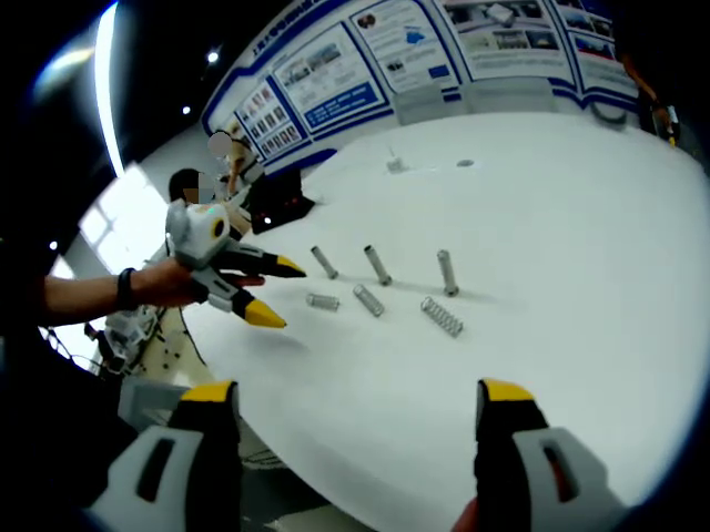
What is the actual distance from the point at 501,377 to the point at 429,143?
676mm

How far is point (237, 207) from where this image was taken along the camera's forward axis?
1.857m

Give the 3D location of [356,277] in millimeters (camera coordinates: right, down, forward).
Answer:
(-3, 5, 325)

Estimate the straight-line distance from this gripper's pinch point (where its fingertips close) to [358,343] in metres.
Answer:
0.123

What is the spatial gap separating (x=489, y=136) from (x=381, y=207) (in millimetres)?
416

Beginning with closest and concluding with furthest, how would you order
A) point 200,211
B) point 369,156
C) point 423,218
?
point 200,211 < point 423,218 < point 369,156

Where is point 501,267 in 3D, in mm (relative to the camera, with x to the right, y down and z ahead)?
(160, -8, 227)

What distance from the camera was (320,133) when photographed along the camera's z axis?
8.024 feet

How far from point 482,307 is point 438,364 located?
0.072 m

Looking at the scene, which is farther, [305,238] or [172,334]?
[172,334]

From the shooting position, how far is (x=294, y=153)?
2.882 metres

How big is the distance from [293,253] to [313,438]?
36.0 centimetres

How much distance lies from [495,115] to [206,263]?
102.2cm

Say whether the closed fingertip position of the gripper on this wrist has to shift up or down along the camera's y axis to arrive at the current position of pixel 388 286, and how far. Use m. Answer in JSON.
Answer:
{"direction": "up", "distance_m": 0.047}

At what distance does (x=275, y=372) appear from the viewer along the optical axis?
0.869ft

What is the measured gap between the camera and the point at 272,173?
3.408 meters

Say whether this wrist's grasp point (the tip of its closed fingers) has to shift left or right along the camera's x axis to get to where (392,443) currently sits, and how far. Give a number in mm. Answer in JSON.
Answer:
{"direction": "right", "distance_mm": 24}

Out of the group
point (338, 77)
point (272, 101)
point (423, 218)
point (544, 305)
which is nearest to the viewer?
point (544, 305)

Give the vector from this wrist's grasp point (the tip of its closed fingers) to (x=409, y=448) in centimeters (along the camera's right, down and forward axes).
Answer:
(3.7, 8.0, 2.2)

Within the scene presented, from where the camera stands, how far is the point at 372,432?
0.170 meters

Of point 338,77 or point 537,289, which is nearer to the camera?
point 537,289

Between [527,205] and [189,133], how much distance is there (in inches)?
199.89

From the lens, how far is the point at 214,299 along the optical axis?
0.215 metres

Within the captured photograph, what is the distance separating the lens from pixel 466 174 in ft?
1.302

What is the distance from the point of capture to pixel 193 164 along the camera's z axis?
3.154 meters

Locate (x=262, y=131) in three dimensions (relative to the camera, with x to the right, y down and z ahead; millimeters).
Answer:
(-1421, -2105, 2738)
